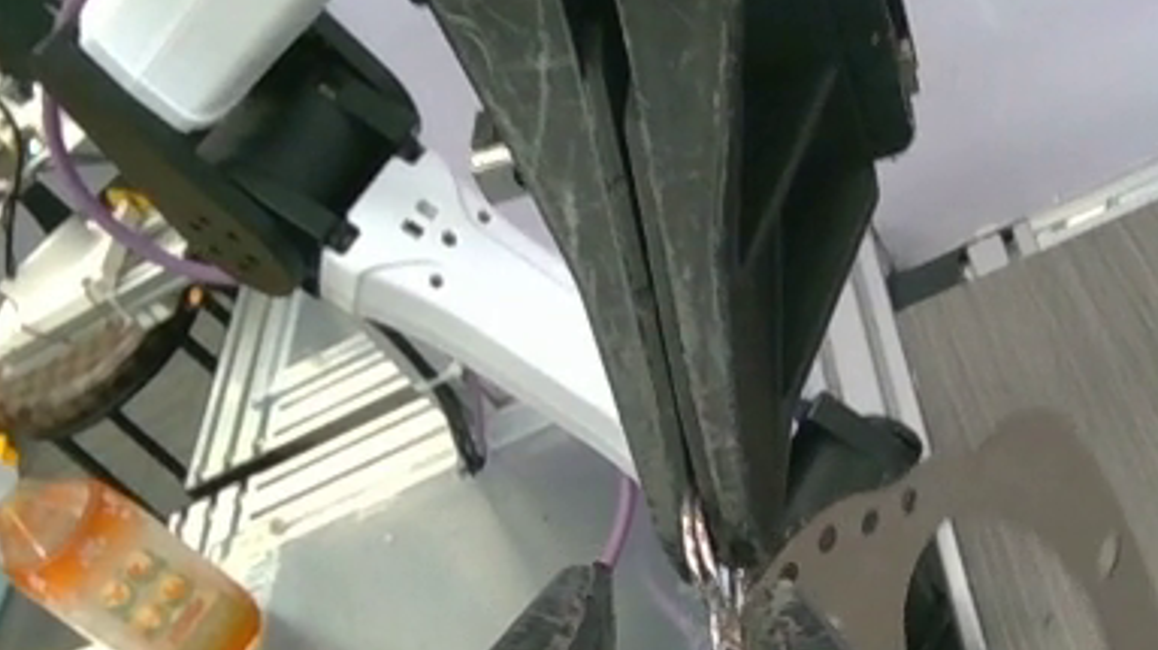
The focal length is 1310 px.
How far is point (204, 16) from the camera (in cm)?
39.9
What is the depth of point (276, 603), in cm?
88.8
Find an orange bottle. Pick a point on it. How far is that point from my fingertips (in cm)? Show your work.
Where the fingertips would meet: at (674, 604), depth ≈ 14.9 cm
Orange bottle: at (98, 563), depth ≈ 77.1 cm
Ahead = object depth - fingertip depth = 77.1 - 14.9 = 62.2 cm
Right of the fingertips ≈ -35.4 cm
Down from the fingertips ≈ 5.2 cm
Distance = sqrt(ahead^2 + right^2 + down^2) = sqrt(62.2^2 + (-35.4)^2 + 5.2^2) = 71.8 cm
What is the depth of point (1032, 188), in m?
0.826
